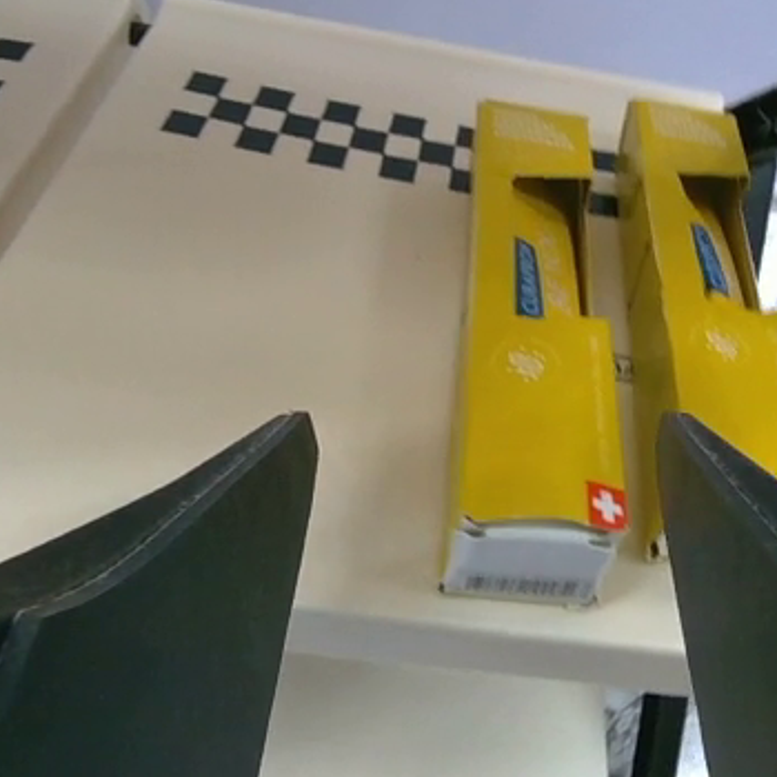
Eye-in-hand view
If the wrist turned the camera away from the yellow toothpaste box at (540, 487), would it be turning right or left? left
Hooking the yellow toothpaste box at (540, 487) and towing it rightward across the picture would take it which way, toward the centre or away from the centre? away from the centre
